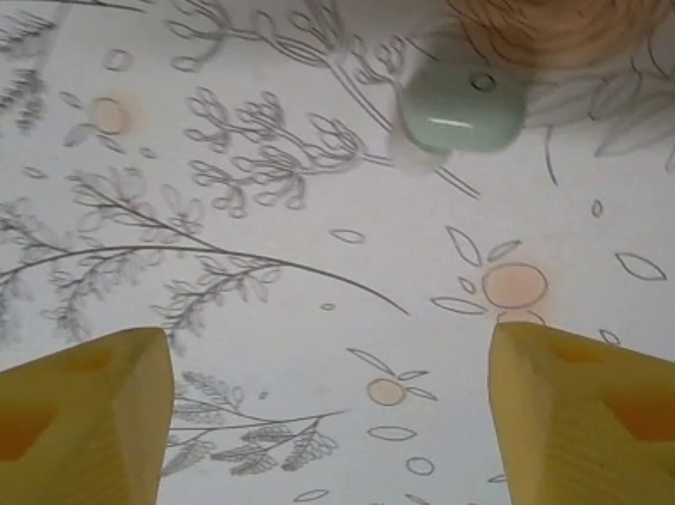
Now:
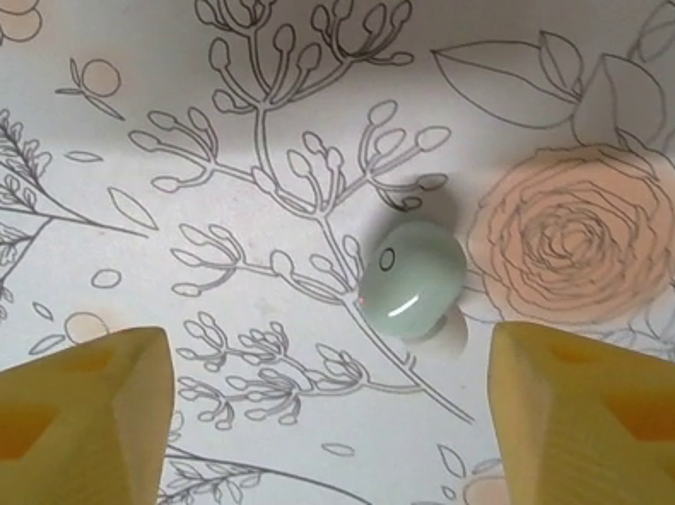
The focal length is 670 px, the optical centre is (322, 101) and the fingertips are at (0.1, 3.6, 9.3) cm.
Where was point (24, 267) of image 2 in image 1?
[51, 55]
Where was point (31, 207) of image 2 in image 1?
out of view
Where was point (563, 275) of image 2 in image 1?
[545, 9]
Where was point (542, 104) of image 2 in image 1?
out of view
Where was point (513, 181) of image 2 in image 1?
out of view
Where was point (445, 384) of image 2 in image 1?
[442, 152]
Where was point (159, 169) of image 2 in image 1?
out of view
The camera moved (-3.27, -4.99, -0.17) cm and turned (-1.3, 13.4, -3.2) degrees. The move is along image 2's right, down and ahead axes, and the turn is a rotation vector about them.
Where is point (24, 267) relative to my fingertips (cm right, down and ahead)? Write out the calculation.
Match in image 1: (51, 55)
Lens distortion: small
Without the rotation = (51, 55) rotated by (1.3, -13.4, 3.2) degrees = (-151, 10)
Shift in y = 10 - 267 = -257 px
Pixels from centre = 10 - 101 = -91 px
Depth = (focal length * move down - pixels from centre * move ahead) / shift = (670 * (-4.99) - (-91) * (-0.17)) / (-257) = (-3343.3 - 15.47) / (-257) = -3358.77 / (-257) = 13.1 cm
Right of the camera = (x - centre x) * depth / focal length = (24 - 322) * 13.1 / 670 = -5.8 cm
Down from the camera = (y - centre y) * depth / focal length = (267 - 101) * 13.1 / 670 = 3.2 cm
From the fingertips = (right, down, depth) - fingertips = (-5.8, 3.2, 13.1) - (0.1, 3.6, 9.3) = (-5.9, -0.4, 3.8) cm
Would closing now pinch that exact spot? no
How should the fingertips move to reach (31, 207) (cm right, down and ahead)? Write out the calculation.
Match in image 1: out of view, so can't triangulate
Depth by eye ≈ 12.5 cm
Right of the camera = (x - centre x) * depth / focal length = (31 - 322) * 12.5 / 670 = -5.4 cm
Down from the camera = (y - centre y) * depth / focal length = (207 - 101) * 12.5 / 670 = 2.0 cm
From the fingertips = (right, down, depth) - fingertips = (-5.4, 2.0, 12.5) - (0.1, 3.6, 9.3) = (-5.5, -1.6, 3.2) cm
Would closing now pinch that exact spot? no
